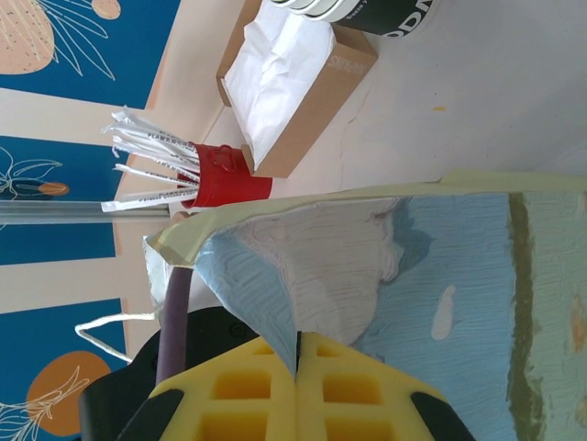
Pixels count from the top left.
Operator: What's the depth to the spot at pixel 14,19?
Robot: 46.5 centimetres.
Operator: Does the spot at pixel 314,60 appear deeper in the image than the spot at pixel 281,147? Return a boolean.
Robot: False
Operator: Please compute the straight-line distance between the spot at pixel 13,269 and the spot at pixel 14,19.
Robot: 56.0 centimetres.
